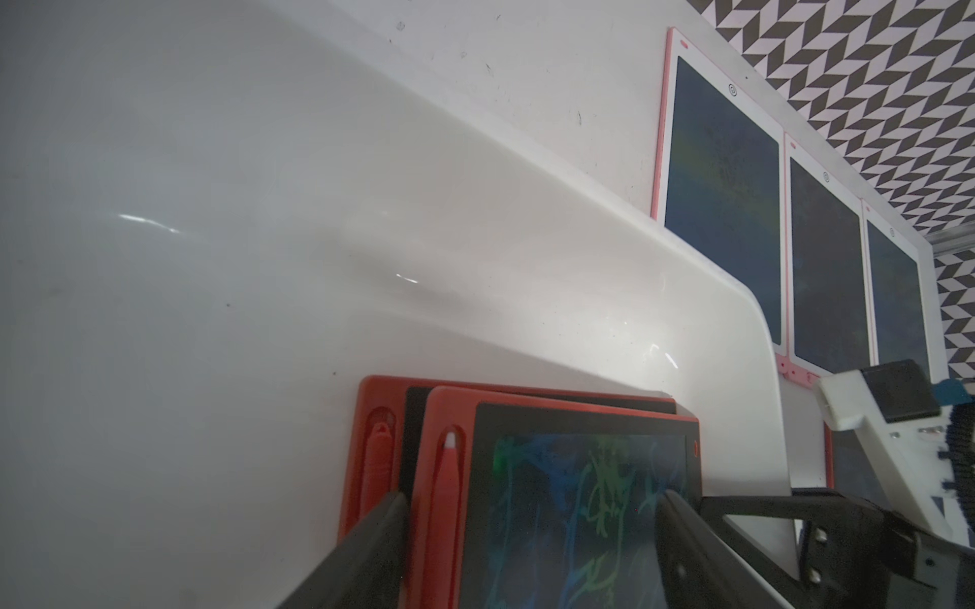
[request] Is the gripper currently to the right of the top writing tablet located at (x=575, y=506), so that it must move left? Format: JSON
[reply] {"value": false}
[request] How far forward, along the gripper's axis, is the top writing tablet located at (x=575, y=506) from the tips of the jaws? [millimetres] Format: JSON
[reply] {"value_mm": 22}
